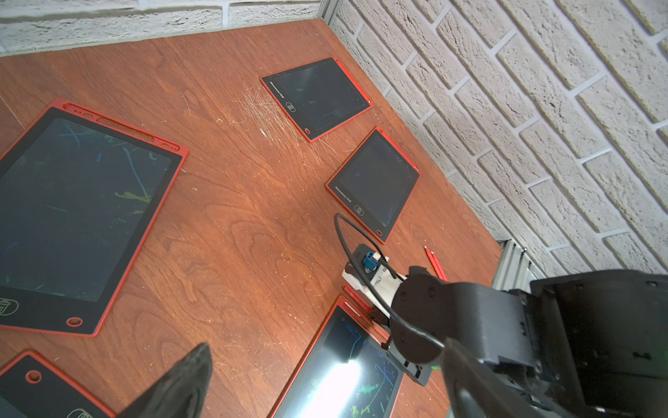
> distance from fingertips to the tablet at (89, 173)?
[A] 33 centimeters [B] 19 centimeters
A
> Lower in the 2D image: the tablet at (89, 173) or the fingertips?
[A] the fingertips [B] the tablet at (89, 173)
A
